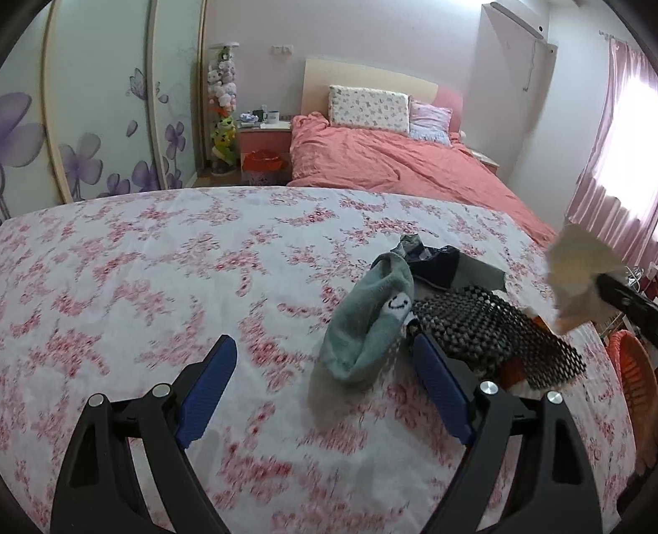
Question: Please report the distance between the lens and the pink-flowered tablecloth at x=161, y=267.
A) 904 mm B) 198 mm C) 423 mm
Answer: B) 198 mm

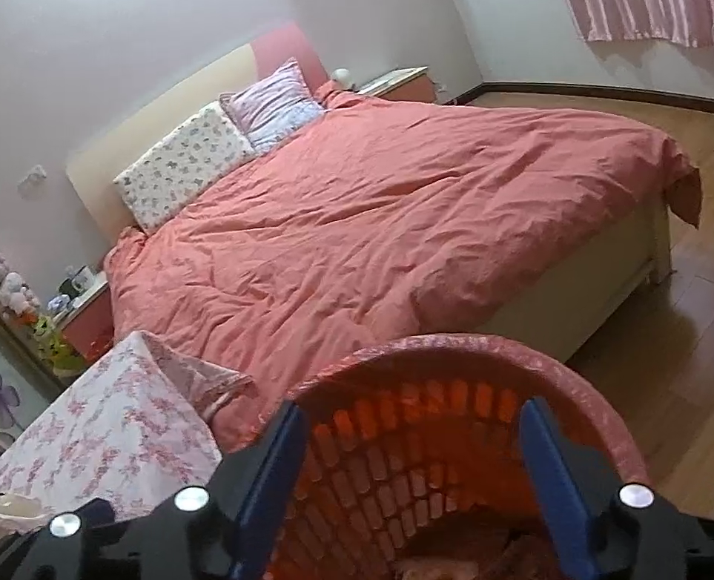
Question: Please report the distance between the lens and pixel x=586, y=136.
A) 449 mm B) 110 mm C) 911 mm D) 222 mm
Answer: C) 911 mm

